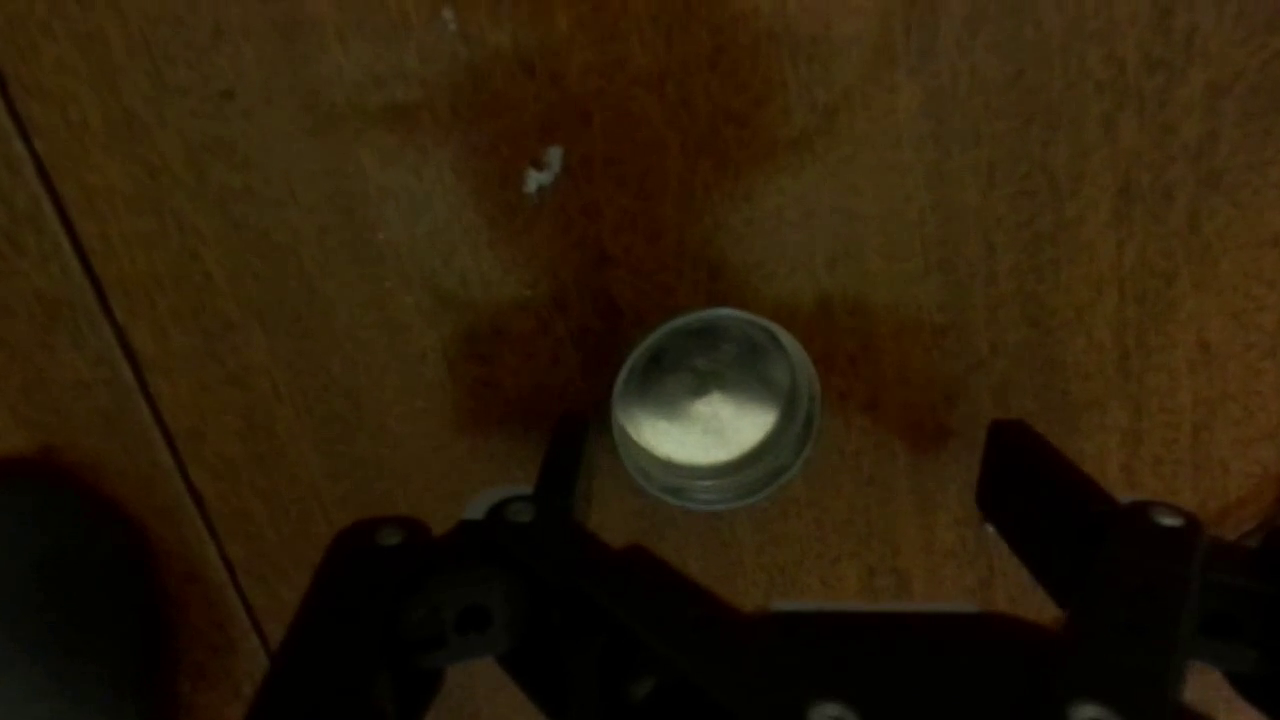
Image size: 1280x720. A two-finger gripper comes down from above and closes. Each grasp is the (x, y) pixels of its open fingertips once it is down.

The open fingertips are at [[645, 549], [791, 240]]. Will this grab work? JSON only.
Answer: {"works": true}

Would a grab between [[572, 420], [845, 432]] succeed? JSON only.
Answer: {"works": true}

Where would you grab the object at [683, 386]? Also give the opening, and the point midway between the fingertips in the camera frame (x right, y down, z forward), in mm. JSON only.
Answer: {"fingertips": [[577, 474], [851, 331]], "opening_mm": 67, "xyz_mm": [15, 9, 160]}

